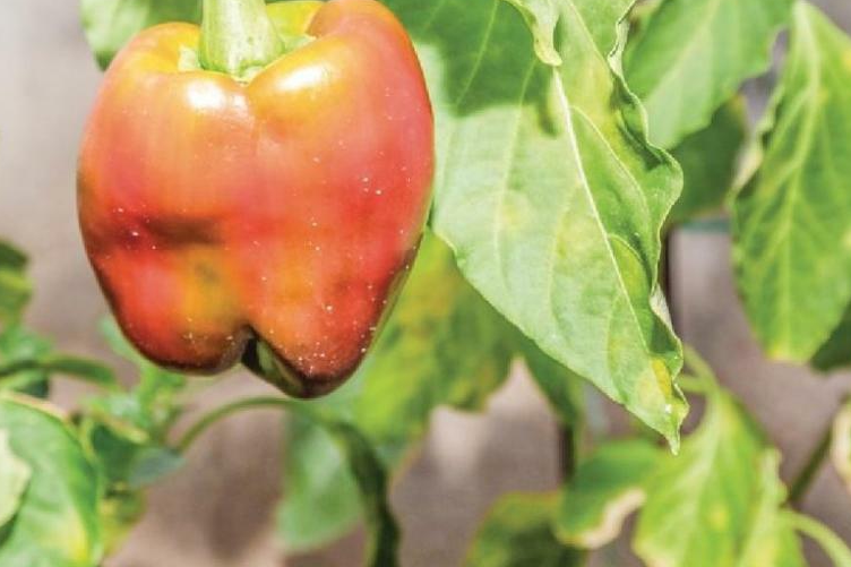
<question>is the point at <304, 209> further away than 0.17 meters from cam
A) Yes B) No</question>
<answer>A) Yes</answer>
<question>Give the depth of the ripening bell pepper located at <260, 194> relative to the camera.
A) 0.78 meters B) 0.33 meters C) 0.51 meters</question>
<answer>B) 0.33 meters</answer>
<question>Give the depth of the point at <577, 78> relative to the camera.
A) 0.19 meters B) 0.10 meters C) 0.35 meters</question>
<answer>C) 0.35 meters</answer>
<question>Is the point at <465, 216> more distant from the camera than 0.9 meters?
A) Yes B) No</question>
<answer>B) No</answer>
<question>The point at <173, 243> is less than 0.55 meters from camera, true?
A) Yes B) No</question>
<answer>A) Yes</answer>
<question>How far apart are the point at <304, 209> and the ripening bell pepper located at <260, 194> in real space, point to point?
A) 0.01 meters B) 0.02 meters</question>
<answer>A) 0.01 meters</answer>
